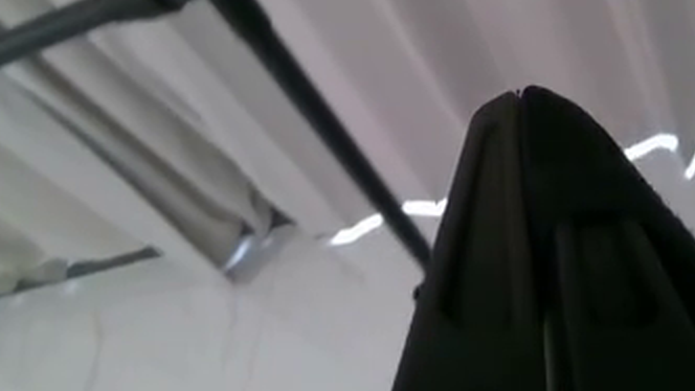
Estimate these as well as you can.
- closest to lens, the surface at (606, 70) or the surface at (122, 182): The surface at (606, 70).
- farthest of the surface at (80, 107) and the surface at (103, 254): The surface at (103, 254).
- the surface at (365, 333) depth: 5 ft.
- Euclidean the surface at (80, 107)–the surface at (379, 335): 3 ft.
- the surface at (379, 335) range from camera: 5 ft.
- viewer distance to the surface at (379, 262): 6 ft.
